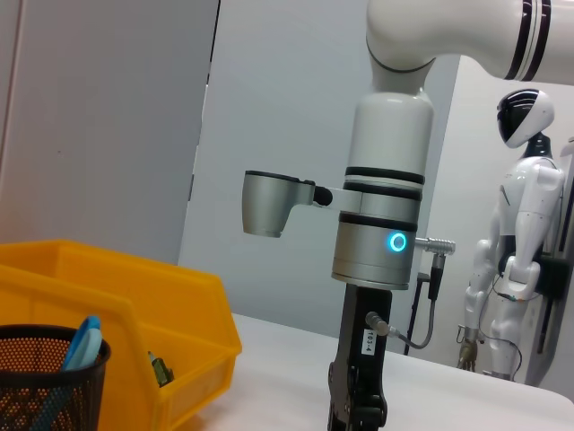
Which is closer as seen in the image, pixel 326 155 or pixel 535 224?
pixel 326 155

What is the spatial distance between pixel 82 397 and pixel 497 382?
0.593 metres

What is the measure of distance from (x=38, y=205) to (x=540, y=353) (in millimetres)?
1823

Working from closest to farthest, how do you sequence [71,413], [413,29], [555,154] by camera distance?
[71,413], [413,29], [555,154]

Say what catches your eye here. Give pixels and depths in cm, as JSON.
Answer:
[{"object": "holder", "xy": [49, 377], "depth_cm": 28.3}, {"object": "bin", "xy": [180, 306], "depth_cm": 51.5}]

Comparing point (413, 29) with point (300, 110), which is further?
point (300, 110)

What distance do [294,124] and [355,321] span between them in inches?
20.27

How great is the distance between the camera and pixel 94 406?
1.032ft

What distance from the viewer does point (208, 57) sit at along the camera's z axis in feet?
2.866

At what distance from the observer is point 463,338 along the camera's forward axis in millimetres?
2379

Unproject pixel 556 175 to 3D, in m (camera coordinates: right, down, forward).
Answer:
(0.886, -0.136, 1.777)

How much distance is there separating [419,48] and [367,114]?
2.41 inches

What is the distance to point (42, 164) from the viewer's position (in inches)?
22.08

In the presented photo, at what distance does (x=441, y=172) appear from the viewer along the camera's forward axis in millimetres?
2619

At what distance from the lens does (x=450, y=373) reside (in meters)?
0.730

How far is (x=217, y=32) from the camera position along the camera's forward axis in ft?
2.878

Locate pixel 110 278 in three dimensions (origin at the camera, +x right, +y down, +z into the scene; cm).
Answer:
(-16.7, 6.0, 53.8)

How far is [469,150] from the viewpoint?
258.1 centimetres
